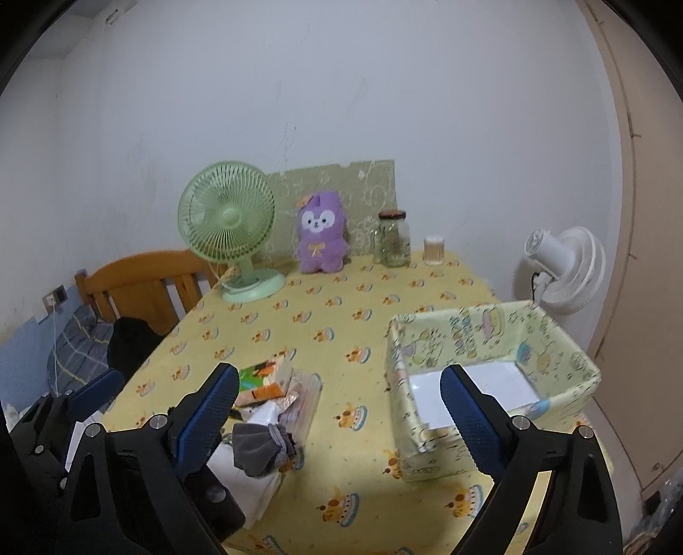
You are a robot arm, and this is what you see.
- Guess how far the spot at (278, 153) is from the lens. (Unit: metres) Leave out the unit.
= 0.668
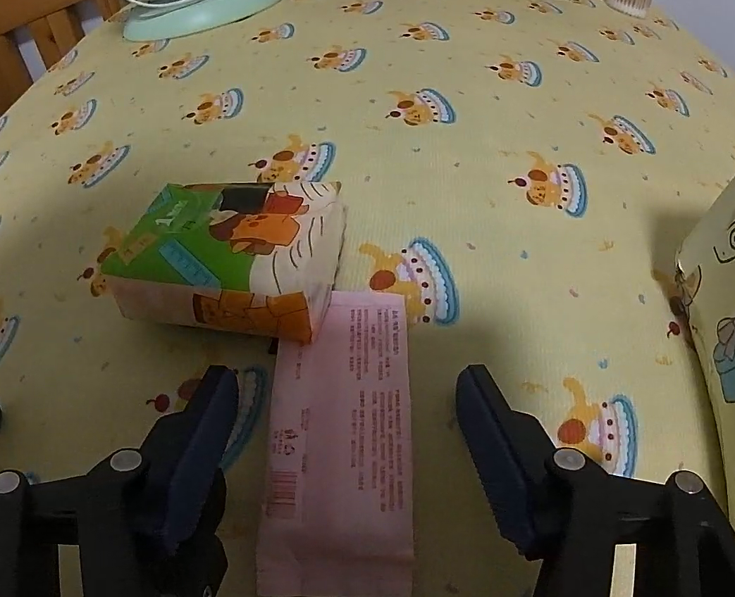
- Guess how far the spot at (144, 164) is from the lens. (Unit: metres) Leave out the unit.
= 0.196
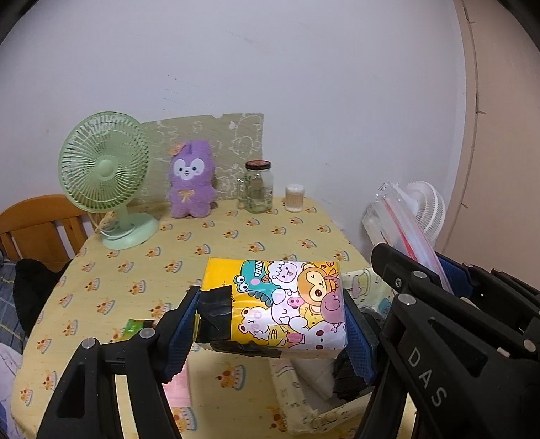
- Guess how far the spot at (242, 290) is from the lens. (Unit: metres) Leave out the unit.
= 0.105
